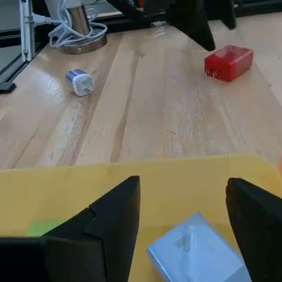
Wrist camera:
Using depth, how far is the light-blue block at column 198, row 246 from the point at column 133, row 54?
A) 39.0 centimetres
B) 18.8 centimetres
A
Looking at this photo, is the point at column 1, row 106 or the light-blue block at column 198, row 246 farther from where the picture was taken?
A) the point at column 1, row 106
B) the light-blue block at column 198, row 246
A
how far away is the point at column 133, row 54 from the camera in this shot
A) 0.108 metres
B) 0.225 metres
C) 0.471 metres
C
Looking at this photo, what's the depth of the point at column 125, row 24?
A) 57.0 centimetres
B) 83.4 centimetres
A
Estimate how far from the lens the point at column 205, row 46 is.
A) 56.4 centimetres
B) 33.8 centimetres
B
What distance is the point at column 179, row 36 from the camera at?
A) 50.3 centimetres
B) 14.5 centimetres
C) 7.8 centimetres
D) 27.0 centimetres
A
